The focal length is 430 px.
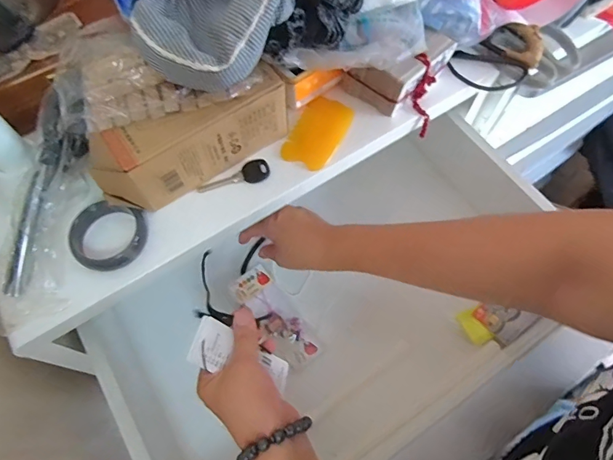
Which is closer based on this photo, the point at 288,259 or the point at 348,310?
the point at 288,259

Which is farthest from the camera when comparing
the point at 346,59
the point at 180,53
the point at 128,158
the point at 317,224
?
the point at 317,224

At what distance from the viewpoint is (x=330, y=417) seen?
499mm

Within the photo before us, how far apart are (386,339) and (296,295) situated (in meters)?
0.126

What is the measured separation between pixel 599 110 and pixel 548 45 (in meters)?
0.570

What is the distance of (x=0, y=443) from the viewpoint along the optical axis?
1.136 ft

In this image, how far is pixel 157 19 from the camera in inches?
12.93

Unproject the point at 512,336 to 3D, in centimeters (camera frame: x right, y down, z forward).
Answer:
(24.7, 12.7, 51.9)

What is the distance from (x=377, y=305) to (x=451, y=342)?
99mm

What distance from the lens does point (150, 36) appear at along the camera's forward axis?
0.329 metres

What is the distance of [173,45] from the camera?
1.065 feet

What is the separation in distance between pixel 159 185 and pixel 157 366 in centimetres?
25.0

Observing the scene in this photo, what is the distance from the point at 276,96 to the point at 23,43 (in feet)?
0.893

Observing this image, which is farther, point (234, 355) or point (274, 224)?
point (274, 224)

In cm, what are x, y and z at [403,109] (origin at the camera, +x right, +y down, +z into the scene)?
(10.8, -13.5, 47.7)

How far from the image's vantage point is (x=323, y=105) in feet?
1.592

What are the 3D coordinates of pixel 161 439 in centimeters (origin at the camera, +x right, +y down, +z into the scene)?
(-16.4, 23.6, 48.4)

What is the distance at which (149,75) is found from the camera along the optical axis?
359 millimetres

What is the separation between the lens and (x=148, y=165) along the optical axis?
0.364m

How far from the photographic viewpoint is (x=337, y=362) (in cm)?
52.8

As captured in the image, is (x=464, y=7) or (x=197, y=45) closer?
(x=197, y=45)

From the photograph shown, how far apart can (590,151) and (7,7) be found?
1.252m

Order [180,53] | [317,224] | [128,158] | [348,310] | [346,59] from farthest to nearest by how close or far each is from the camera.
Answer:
1. [348,310]
2. [317,224]
3. [346,59]
4. [128,158]
5. [180,53]
